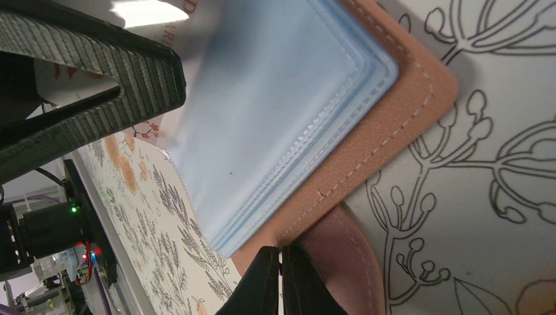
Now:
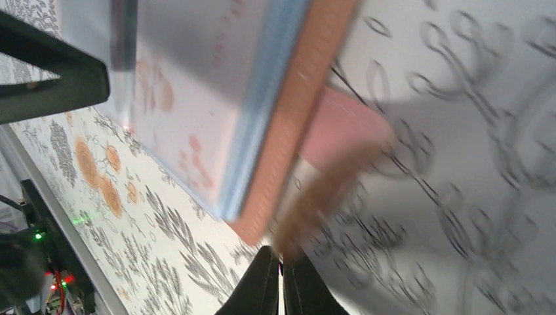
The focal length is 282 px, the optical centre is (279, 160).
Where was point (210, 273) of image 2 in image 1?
[200, 246]
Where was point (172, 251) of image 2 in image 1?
[172, 225]
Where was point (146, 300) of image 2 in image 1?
[154, 271]
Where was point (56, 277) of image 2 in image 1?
[87, 247]
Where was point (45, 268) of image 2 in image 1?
[78, 237]
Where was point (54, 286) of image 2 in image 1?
[84, 255]
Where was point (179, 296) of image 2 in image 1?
[177, 268]
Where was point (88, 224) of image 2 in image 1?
[112, 200]
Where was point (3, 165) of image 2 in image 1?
hidden
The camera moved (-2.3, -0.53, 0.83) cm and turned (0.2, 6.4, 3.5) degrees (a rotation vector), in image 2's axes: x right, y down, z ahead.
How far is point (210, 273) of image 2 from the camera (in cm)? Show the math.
Match in image 1: (200, 246)
Lens distortion: small
Corrected for the turn = (200, 246) rotated by (-0.2, -6.4, -3.5) degrees = (170, 256)
Parallax in x = 170 - 210 = -40 px
Pixels from centre = 170 - 279 = -109 px
Depth = (focal length * move right - pixels from centre * move ahead) / parallax = (282 * (-2.3) - (-109) * 0.83) / (-40) = (-648.6 - (-90.47)) / (-40) = -558.13 / (-40) = 14.0 cm
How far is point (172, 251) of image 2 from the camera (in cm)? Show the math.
Match in image 1: (172, 225)
Lens distortion: small
Corrected for the turn = (172, 225) rotated by (-0.2, -6.4, -3.5) degrees = (139, 237)
Parallax in x = 139 - 172 = -33 px
Pixels from centre = 139 - 279 = -140 px
Depth = (focal length * move right - pixels from centre * move ahead) / parallax = (282 * (-2.3) - (-140) * 0.83) / (-33) = (-648.6 - (-116.2)) / (-33) = -532.4 / (-33) = 16.1 cm
